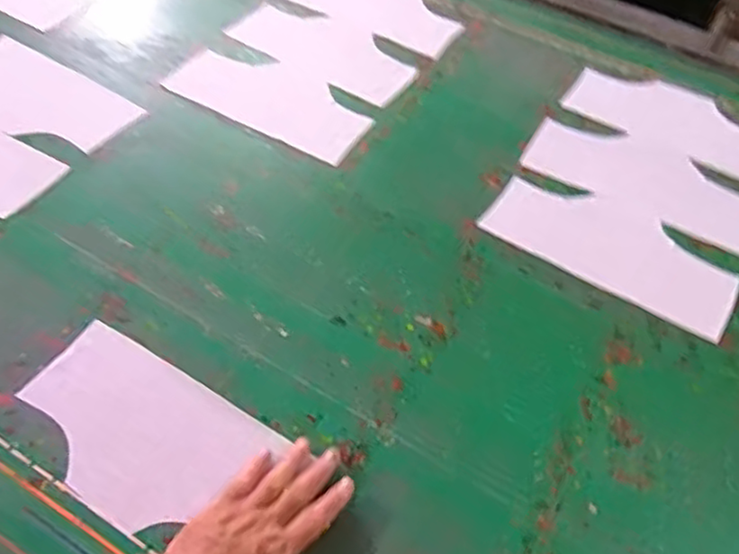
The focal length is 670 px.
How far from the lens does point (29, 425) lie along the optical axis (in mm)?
689

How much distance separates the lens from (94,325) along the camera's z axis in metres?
0.751

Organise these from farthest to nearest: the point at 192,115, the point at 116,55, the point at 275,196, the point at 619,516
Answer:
the point at 116,55, the point at 192,115, the point at 275,196, the point at 619,516

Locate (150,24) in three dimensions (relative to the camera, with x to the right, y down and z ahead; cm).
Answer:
(-37.5, -43.2, 115.5)

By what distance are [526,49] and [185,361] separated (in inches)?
31.84

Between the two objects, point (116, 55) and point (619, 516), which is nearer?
point (619, 516)

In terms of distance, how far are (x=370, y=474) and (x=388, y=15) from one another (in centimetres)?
86.3

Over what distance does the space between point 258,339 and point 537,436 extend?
32.2 centimetres

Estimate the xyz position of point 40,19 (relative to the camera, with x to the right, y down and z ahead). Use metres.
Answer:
(-0.692, -0.542, 1.416)

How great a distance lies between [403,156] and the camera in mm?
962

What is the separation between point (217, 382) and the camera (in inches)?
28.96

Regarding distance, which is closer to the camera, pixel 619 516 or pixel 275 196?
pixel 619 516

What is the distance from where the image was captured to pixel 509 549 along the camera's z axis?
2.065 feet

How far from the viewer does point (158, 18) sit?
1168mm

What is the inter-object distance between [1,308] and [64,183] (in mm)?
197

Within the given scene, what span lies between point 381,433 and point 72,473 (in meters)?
0.305

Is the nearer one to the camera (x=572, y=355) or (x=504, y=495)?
(x=504, y=495)

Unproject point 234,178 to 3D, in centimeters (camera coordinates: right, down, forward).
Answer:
(-17.9, -13.1, 89.3)

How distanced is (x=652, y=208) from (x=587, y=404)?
0.338 m

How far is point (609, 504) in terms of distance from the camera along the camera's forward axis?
659mm

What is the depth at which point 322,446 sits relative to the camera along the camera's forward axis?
2.200 feet

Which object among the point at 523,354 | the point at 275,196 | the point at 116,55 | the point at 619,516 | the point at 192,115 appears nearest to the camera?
the point at 619,516

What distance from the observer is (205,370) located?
74.5 centimetres
